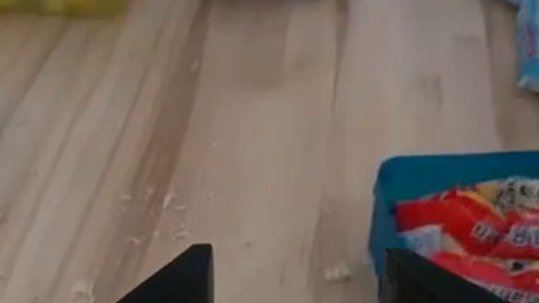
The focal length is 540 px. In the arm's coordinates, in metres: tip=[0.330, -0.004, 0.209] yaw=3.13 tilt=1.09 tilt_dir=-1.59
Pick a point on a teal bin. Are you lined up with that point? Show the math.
Teal bin: at (410, 176)
Spot straight below the gripper: below the picture
Offset right in the picture ≈ 0.085 m
Offset up in the picture ≈ 0.160 m
Picture right, in the arm's axes = (cos(yaw), sin(yaw)) = (cos(3.13), sin(3.13)) = (-1.000, 0.012)
Picture up, in the arm's axes = (-sin(yaw), cos(yaw)) = (-0.012, -1.000)
Move = offset right * picture right + offset up * picture up = 0.085 * (-1.000, 0.012) + 0.160 * (-0.012, -1.000) = (-0.087, -0.159) m
Target = tip + move = (0.330, -0.004) + (-0.087, -0.159) = (0.243, -0.163) m
Distance to move = sqrt((-0.087)^2 + (-0.159)^2) = 0.181 m
Lined up (within 0.02 m)? 0.181 >= 0.02, so no
